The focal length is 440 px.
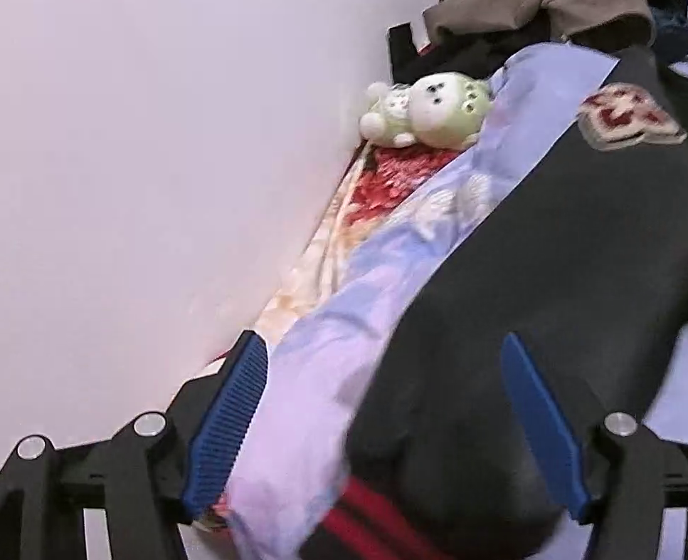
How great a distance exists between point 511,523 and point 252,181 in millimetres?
473

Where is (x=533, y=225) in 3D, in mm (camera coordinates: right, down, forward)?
(103, -29, 224)

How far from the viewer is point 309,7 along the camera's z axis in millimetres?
593

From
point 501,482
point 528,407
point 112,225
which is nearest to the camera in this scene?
point 528,407

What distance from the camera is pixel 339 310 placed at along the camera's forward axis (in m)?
0.354

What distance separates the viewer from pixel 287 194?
58.4 cm

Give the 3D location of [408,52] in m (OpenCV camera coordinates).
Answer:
(0.135, -0.496, 0.870)

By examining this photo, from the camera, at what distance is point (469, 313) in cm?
19.1

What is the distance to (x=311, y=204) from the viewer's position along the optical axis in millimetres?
636

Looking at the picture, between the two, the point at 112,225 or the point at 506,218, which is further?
the point at 112,225

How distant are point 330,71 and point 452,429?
2.115 feet

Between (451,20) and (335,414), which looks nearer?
(335,414)

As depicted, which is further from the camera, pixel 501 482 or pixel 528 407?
pixel 501 482

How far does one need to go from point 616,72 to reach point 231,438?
43.0cm

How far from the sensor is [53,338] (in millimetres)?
296

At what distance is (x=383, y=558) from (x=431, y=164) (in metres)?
0.607

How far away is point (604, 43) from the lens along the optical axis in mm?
483

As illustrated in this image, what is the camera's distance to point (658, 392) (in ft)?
0.514

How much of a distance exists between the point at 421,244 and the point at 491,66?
1.516 ft

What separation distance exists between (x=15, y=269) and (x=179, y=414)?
280mm

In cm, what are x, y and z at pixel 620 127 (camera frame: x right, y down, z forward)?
(20.2, -10.9, 26.3)

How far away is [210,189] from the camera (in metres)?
0.457

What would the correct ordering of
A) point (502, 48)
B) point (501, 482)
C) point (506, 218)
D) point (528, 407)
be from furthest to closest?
point (502, 48) > point (506, 218) > point (501, 482) > point (528, 407)
